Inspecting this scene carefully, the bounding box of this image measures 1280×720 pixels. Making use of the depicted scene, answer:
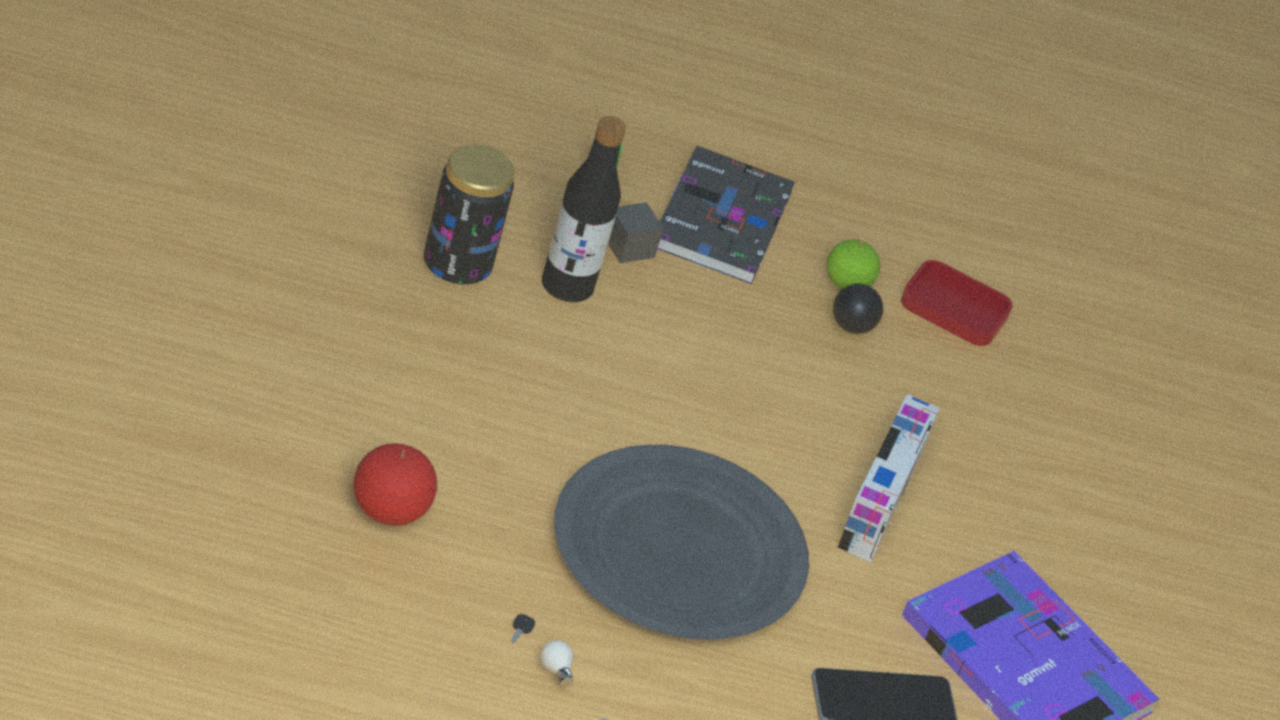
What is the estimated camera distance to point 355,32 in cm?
384.5

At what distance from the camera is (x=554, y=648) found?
3.184 m

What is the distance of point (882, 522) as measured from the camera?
11.044 ft

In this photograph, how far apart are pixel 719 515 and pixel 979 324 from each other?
18.75 inches

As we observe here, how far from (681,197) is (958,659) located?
701 mm

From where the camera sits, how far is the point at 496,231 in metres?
3.530

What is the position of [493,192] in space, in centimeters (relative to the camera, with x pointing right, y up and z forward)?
(-15.5, 17.8, 348.2)

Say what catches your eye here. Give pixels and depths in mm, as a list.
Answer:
- key (522,626): 3233 mm
- book (1025,647): 3336 mm

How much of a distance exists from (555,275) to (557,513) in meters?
0.345

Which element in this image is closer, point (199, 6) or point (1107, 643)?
point (1107, 643)

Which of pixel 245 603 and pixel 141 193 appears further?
pixel 141 193

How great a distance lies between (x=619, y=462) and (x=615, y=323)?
0.227 metres

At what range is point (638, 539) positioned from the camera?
335.2cm

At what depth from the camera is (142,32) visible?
12.338 feet

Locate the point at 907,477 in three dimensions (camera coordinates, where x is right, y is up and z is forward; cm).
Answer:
(27.7, -12.2, 340.0)

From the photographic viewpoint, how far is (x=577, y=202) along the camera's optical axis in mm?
3500

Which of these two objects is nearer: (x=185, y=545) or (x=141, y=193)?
(x=185, y=545)

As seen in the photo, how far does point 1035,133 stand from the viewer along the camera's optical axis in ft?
13.101
